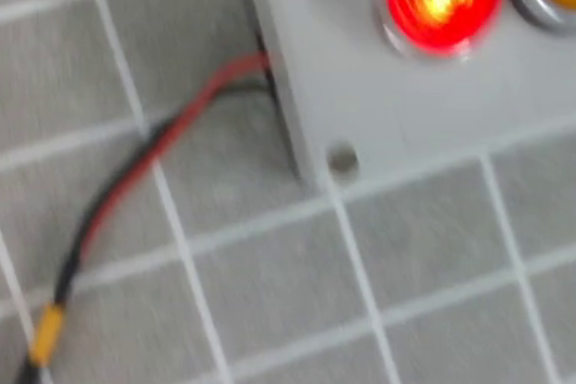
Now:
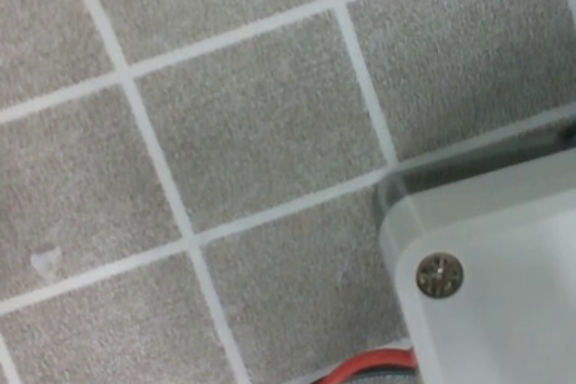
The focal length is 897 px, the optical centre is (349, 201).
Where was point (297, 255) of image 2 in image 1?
[181, 5]
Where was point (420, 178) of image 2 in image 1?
out of view
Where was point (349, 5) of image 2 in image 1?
out of view
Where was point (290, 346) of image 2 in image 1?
[173, 78]
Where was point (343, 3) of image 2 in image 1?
out of view
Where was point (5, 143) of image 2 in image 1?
out of view
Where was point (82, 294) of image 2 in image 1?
[8, 24]
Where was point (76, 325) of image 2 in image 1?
[1, 49]
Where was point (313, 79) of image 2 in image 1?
out of view
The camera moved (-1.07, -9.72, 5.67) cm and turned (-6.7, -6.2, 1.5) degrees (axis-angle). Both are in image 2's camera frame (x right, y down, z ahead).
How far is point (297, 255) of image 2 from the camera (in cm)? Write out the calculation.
In image 1: (181, 5)
Lens distortion: small
Without the rotation = (181, 5) rotated by (6.7, 6.2, -1.5) degrees = (270, -101)
Parallax in y = -101 - 255 = -356 px
Pixels from centre = -101 - 201 = -302 px
Depth = (focal length * move down - pixels from centre * move ahead) / parallax = (897 * (-9.72) - (-302) * 5.67) / (-356) = (-8718.84 - (-1712.34)) / (-356) = -7006.5 / (-356) = 19.7 cm
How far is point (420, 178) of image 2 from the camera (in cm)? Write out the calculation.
In image 1: out of view, so can't triangulate
Estimated depth ≈ 19.4 cm
